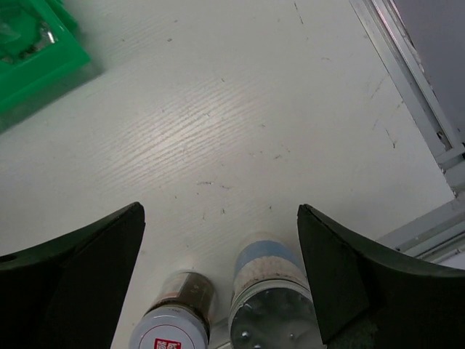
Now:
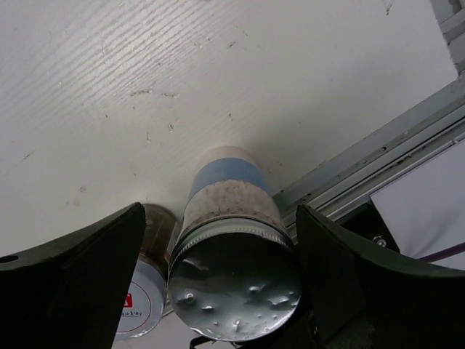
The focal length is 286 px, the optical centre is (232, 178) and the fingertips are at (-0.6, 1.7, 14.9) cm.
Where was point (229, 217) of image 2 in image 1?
[276, 279]
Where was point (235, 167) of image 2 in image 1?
[274, 247]
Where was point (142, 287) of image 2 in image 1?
[190, 337]
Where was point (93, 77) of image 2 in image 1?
[172, 168]
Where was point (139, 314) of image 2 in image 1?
out of view
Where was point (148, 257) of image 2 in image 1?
[197, 315]
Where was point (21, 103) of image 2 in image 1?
[116, 181]
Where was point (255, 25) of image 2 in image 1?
[295, 145]
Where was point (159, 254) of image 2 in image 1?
[204, 315]
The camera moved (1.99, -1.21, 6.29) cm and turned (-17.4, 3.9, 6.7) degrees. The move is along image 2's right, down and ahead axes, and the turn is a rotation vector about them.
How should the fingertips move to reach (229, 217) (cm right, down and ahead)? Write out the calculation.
In image 1: (276, 279)
Lens distortion: small
Without the rotation = (276, 279) rotated by (17.4, -3.9, -6.7) degrees = (260, 184)
Shift in y = 184 - 217 = -33 px
Pixels from centre = 184 - 178 = 6 px
Depth = (focal length · move down - pixels from centre · move ahead) / shift = (286 · (-1.21) - 6 · 6.29) / (-33) = (-346.06 - 37.74) / (-33) = -383.8 / (-33) = 11.6 cm
Right of the camera = (x - centre x) · depth / focal length = (229 - 232) · 11.6 / 286 = -0.1 cm
Down from the camera = (y - centre y) · depth / focal length = (217 - 178) · 11.6 / 286 = 1.6 cm
Offset = (right, down, depth) - fingertips = (-0.1, 1.6, 11.6) - (-0.6, 1.7, 14.9) = (0.5, -0.1, -3.3) cm
Would the fingertips close on that exact spot? no
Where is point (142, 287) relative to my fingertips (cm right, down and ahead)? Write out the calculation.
In image 1: (190, 337)
Lens distortion: small
Without the rotation = (190, 337) rotated by (17.4, -3.9, -6.7) degrees = (188, 243)
Shift in x = 188 - 142 = 46 px
Pixels from centre = 188 - 232 = -44 px
Depth = (focal length · move right - pixels from centre · move ahead) / shift = (286 · 1.99 - (-44) · 6.29) / 46 = (569.14 - (-276.76)) / 46 = 845.9 / 46 = 18.4 cm
Right of the camera = (x - centre x) · depth / focal length = (142 - 232) · 18.4 / 286 = -5.8 cm
Down from the camera = (y - centre y) · depth / focal length = (287 - 178) · 18.4 / 286 = 7.0 cm
Offset = (right, down, depth) - fingertips = (-5.8, 7.0, 18.4) - (-0.6, 1.7, 14.9) = (-5.2, 5.3, 3.5) cm
Would the fingertips close on that exact spot? no
